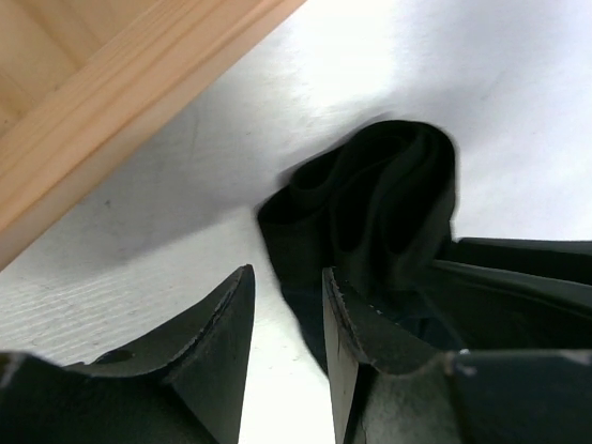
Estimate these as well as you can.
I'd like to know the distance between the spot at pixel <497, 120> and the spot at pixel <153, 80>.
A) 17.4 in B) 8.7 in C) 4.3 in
B

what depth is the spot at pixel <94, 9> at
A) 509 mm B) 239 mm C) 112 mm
C

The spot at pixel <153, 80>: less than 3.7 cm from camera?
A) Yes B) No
B

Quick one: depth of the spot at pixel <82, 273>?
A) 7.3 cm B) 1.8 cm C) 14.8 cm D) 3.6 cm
C

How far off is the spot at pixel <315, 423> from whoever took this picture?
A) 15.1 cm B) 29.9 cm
B

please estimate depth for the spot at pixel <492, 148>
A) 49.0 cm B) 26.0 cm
B

